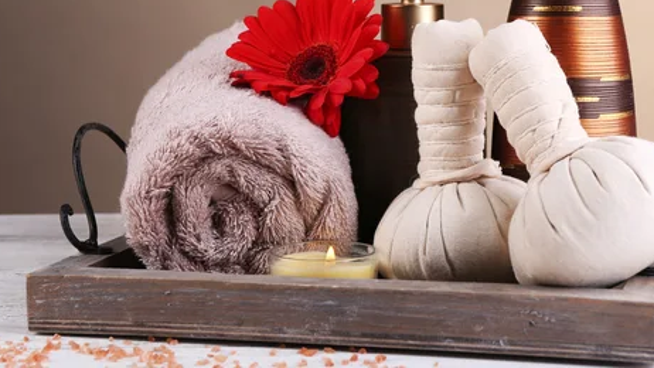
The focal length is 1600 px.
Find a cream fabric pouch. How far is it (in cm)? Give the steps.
Pixel: (450, 173)
Edges: (450, 23), (450, 278)
Size in the image = 278 - 23 = 255 px
Physical size ≈ 14.8 cm
Depth = focal length · physical size / size in the image = 1600 · 14.8 / 255 = 92.9 cm
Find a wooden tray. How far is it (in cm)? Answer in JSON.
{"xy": [361, 312], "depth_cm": 87.8}
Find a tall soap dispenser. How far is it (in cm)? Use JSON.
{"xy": [571, 0], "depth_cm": 103.6}
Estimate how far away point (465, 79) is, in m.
0.940
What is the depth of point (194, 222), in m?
0.950
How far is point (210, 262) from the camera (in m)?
0.955
